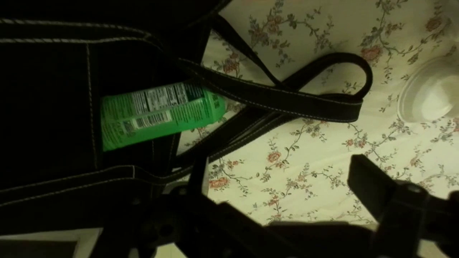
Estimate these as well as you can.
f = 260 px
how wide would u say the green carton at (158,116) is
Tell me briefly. About 2.4 inches, judging by the image.
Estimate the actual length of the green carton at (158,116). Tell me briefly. Looks like 5.7 inches.
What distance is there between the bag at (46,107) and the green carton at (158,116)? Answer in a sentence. My estimate is 4.5 inches.
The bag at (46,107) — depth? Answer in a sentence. It's about 11.0 inches away.
